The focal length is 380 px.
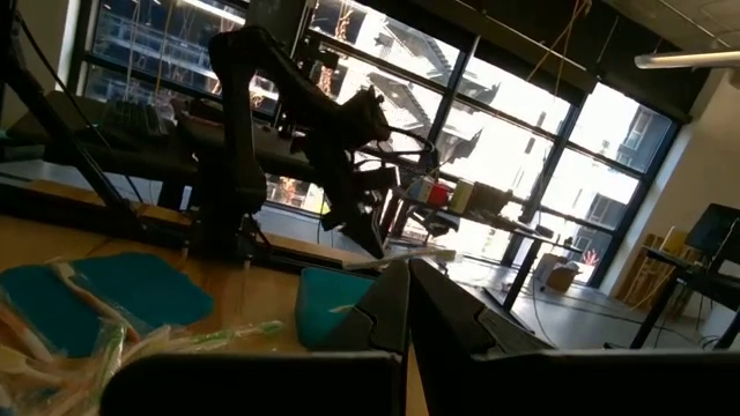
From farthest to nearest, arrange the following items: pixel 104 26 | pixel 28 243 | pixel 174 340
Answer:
pixel 104 26
pixel 28 243
pixel 174 340

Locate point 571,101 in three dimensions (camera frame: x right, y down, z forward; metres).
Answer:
(2.074, -1.133, 3.978)

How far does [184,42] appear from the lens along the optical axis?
3.158 m

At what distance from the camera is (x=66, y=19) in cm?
279.7

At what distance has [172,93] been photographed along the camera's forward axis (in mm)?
3234

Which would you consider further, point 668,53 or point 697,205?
point 697,205

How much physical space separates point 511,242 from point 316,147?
3.956 m

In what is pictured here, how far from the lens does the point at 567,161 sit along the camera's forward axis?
4.271m

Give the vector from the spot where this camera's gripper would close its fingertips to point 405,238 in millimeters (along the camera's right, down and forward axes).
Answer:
(263, 291, 3589)

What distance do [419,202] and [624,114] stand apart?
3339 millimetres

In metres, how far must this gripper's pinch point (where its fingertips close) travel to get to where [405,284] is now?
0.024

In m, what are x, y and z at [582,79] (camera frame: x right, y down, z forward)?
(2.130, -1.333, 3.873)

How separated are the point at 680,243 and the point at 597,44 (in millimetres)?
2203

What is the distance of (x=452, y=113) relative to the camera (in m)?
3.762

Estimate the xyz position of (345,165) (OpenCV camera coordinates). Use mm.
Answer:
(-46, -59, 537)

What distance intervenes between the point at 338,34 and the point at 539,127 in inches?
91.08

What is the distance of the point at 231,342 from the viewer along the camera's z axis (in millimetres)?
473

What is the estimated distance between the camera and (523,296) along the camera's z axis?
3.721 m

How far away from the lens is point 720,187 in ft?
14.027

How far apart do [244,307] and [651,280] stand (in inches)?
221.19

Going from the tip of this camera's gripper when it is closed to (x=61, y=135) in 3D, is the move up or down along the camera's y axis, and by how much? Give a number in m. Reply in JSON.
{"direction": "up", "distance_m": 0.127}

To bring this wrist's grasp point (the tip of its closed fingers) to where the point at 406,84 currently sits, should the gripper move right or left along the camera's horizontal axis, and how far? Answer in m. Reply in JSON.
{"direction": "right", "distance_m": 0.268}

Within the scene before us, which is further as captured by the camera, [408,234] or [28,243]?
[408,234]

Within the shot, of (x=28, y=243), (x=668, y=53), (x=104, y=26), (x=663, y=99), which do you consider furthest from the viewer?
(x=663, y=99)

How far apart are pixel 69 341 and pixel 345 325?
0.468 metres

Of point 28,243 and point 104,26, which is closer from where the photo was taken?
point 28,243

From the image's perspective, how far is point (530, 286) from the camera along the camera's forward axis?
13.318ft
